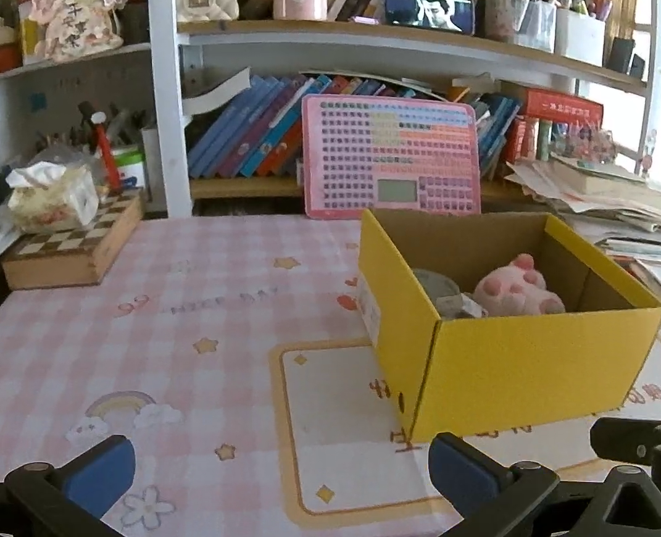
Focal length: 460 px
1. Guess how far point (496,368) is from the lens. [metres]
Approx. 0.320 metres.
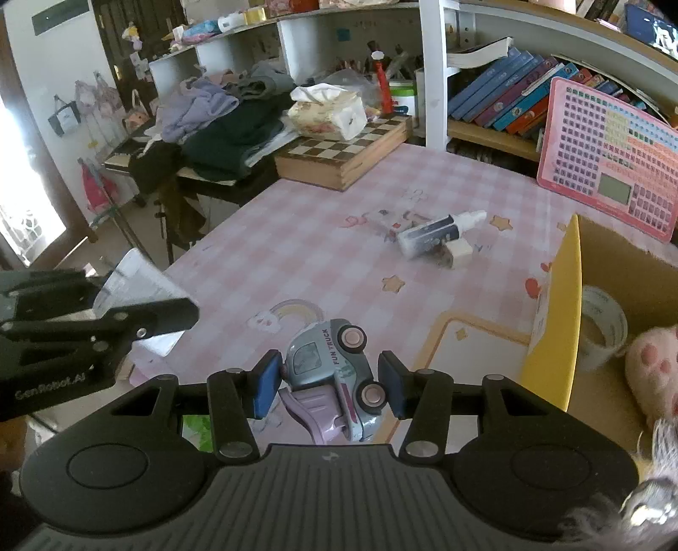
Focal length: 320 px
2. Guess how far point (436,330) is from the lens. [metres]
Approx. 0.306 metres.
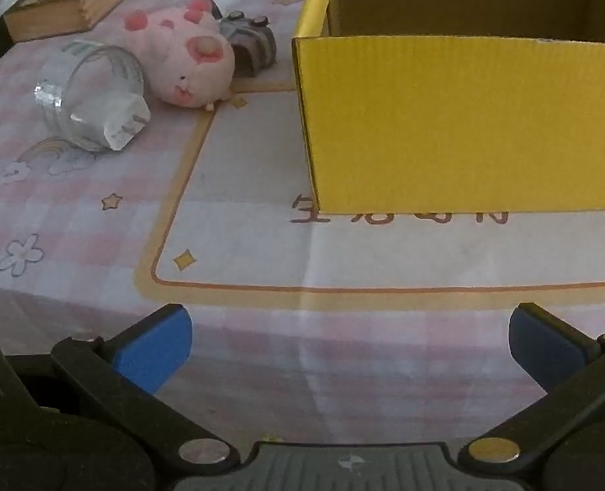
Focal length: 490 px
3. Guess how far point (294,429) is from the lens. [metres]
Approx. 0.321 metres.
